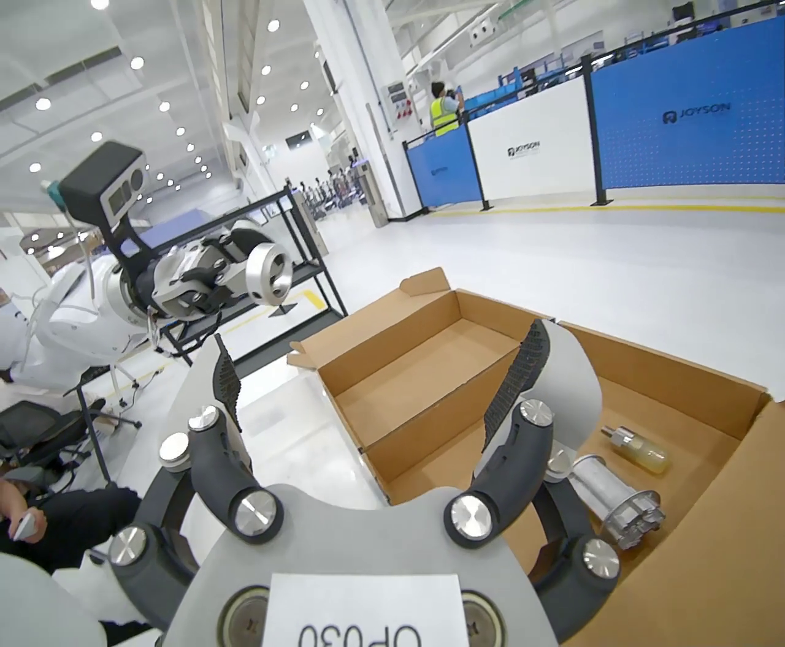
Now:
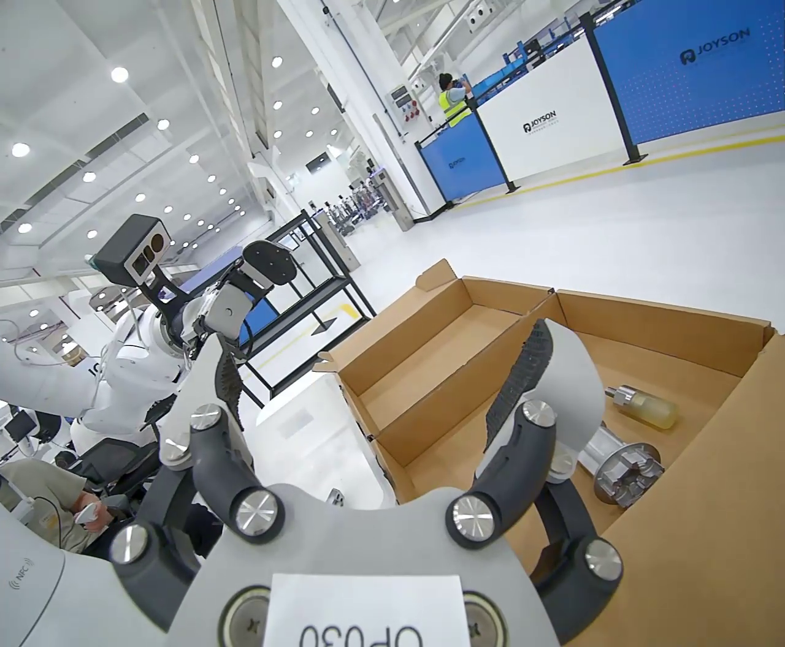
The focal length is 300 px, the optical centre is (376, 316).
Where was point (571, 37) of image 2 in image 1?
[564, 74]
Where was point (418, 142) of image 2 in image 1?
[406, 142]
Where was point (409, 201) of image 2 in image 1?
[387, 198]
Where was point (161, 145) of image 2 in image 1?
[130, 85]
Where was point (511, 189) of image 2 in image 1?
[486, 207]
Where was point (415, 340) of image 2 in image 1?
[400, 346]
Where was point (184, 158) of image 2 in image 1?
[153, 104]
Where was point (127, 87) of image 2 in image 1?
[105, 16]
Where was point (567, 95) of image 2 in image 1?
[554, 130]
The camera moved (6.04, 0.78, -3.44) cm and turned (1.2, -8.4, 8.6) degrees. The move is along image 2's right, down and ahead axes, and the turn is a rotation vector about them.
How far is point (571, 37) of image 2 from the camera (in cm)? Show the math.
In image 1: (564, 74)
Lens distortion: too large to triangulate
Depth ≈ 225.9 cm
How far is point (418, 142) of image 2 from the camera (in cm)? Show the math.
In image 1: (406, 142)
Lens distortion: small
Corrected for the turn = (406, 142) rotated by (-1.2, 8.4, -8.6) degrees = (424, 141)
Parallax in x = 424 - 418 = 6 px, too small to triangulate
Depth ≈ 385.3 cm
